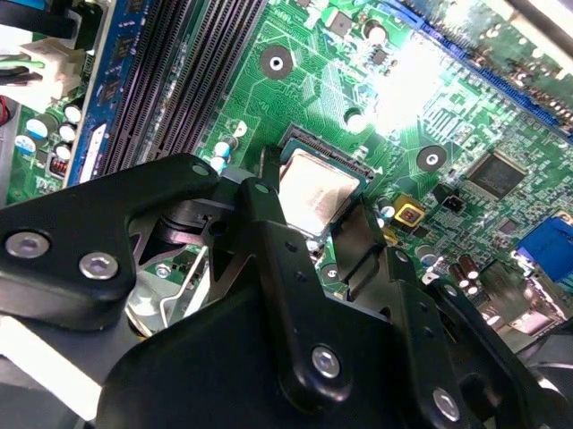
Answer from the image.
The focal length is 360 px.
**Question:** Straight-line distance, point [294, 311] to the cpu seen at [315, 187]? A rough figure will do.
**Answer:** Roughly 3 inches.

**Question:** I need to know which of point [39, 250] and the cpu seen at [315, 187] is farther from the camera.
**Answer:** The cpu seen at [315, 187].

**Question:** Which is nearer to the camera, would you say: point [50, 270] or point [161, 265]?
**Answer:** Point [50, 270].

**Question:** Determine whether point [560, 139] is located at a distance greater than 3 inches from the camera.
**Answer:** Yes.

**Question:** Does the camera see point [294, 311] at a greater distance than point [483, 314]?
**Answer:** No.

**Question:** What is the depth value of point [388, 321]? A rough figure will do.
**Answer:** Roughly 4 inches.

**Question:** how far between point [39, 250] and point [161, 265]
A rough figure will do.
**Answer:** Roughly 5 inches.

